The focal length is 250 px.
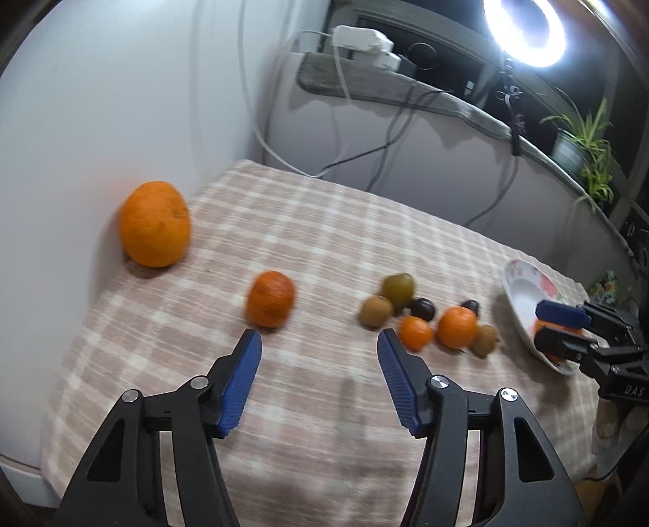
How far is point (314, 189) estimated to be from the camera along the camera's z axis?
324 millimetres

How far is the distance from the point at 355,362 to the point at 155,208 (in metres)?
0.187

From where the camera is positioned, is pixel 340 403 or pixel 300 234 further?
pixel 300 234

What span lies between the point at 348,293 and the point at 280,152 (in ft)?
1.290

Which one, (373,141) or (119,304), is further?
(373,141)

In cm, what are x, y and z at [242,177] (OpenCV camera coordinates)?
(-10.6, -12.6, 31.4)

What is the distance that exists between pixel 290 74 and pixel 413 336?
0.468 metres

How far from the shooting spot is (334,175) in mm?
501

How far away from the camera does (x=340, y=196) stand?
12.83 inches

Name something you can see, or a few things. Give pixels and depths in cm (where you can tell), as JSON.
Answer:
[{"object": "potted plant", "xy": [584, 142]}, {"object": "grey sill", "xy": [405, 87], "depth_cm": 33.9}, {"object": "big orange", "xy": [155, 224], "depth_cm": 15.6}, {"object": "ring light", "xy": [525, 30]}, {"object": "checked cloth", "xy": [324, 226], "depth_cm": 27.0}, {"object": "smaller reddish orange", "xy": [270, 299], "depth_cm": 15.5}]

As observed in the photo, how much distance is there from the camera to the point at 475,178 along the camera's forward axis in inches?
17.06

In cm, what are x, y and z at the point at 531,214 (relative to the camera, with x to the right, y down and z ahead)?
(52.3, -13.6, 44.1)

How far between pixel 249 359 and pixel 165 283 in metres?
0.128

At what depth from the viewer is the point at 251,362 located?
10.0 cm

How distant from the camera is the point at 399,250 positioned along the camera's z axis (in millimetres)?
268

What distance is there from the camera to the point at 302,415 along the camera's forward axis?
0.133 meters

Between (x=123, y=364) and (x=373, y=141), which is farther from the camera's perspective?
(x=373, y=141)

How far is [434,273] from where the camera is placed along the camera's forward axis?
0.256 meters
